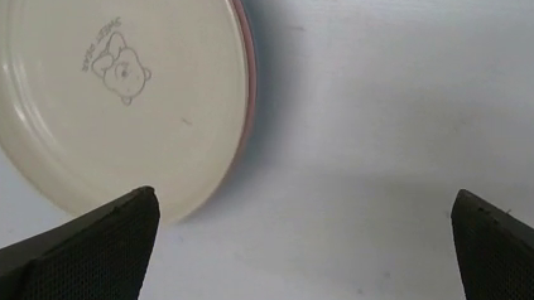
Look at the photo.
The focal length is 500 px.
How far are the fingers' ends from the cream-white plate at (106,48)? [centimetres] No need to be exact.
~23 centimetres
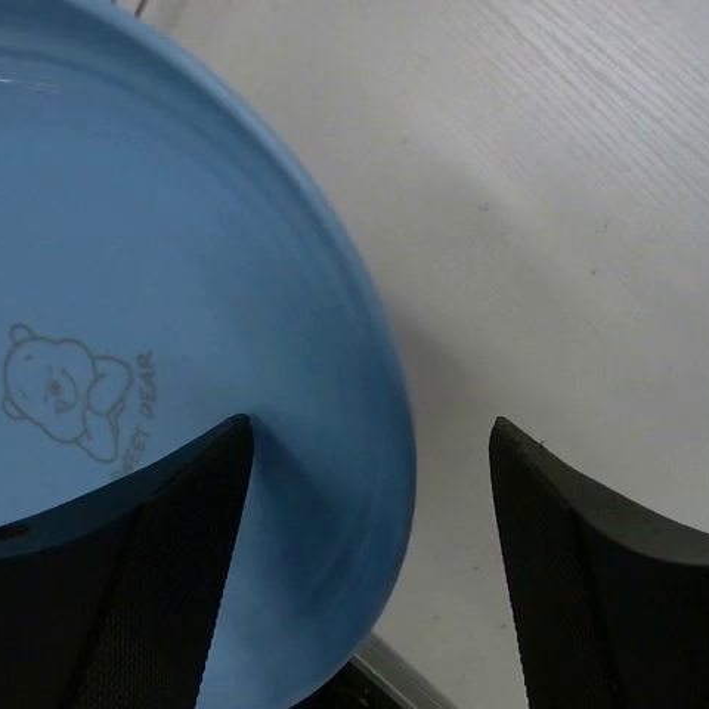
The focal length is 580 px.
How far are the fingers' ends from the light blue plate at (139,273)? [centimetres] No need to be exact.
~7 centimetres
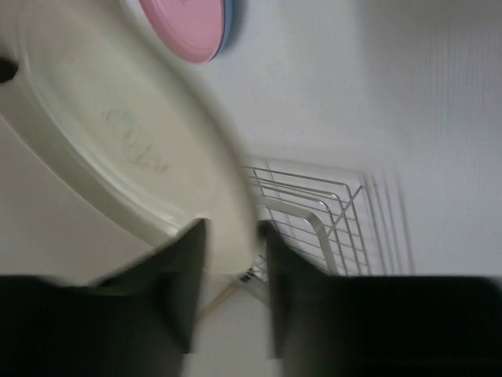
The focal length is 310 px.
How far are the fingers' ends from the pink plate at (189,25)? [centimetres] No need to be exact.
~43 centimetres
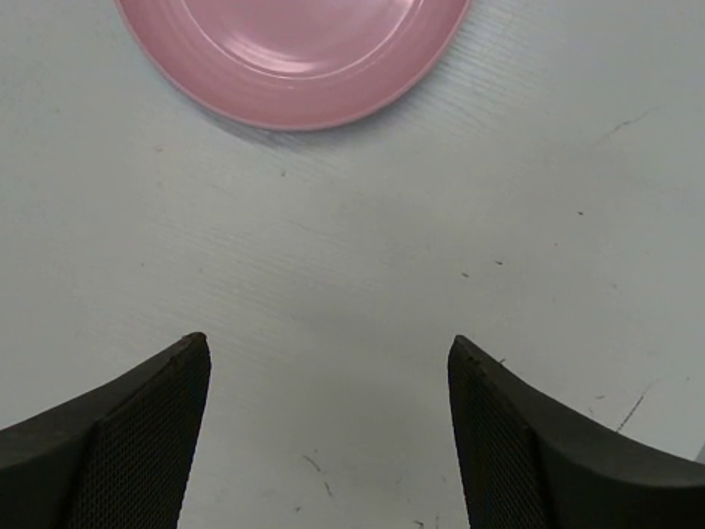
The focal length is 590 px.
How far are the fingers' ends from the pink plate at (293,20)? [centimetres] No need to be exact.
~25 centimetres
